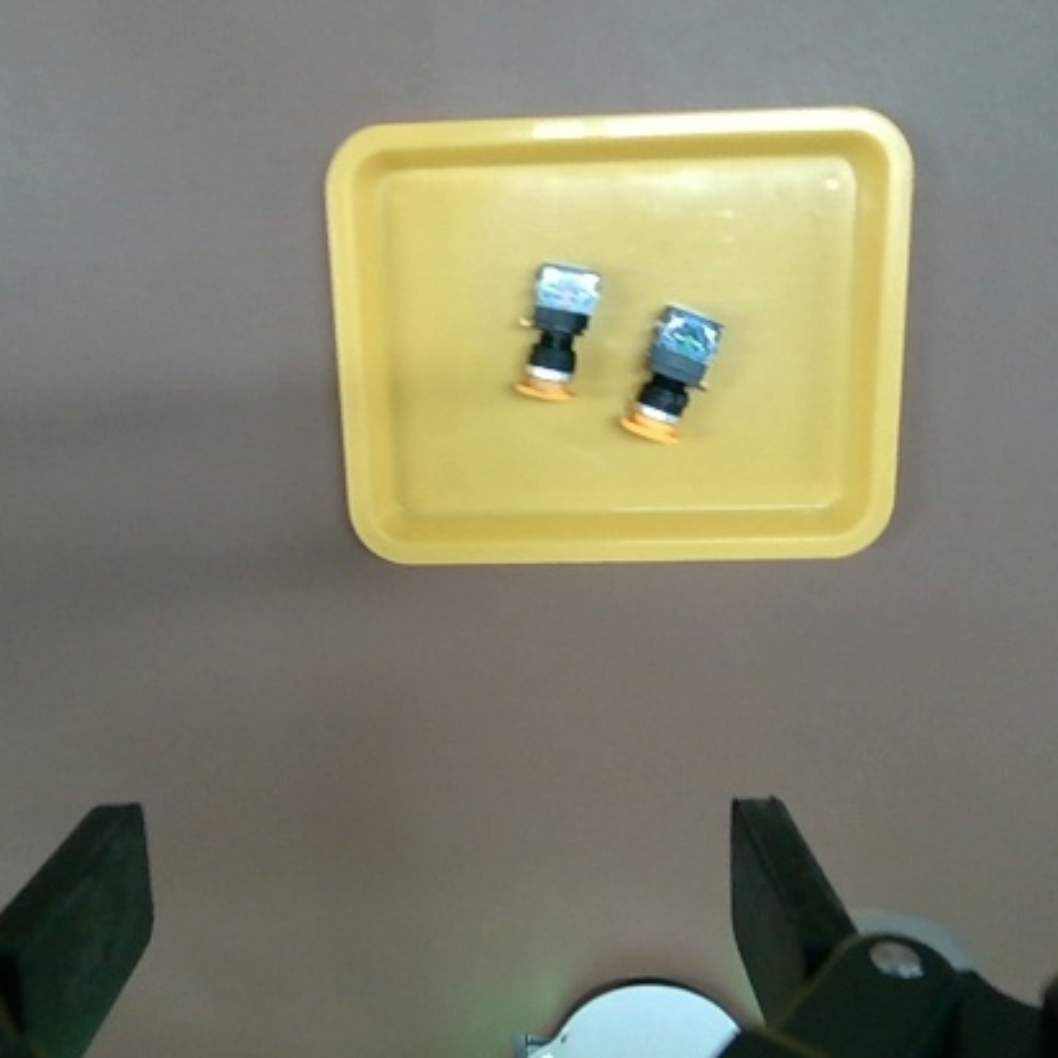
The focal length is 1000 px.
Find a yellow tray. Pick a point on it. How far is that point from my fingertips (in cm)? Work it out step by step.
Where the fingertips would meet: pixel (440, 818), depth ≈ 16.4 cm
Yellow tray: pixel (764, 221), depth ≈ 59.1 cm
Forward = object depth - fingertip depth = 59.1 - 16.4 = 42.7 cm
Right of the fingertips ≈ 16.5 cm
Down from the fingertips ≈ -20.1 cm
Straight-line distance = sqrt(forward^2 + right^2 + down^2) = sqrt(42.7^2 + 16.5^2 + (-20.1)^2) = 50.0 cm
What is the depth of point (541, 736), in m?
0.68
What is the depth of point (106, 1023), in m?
0.76
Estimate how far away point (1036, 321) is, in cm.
59.0
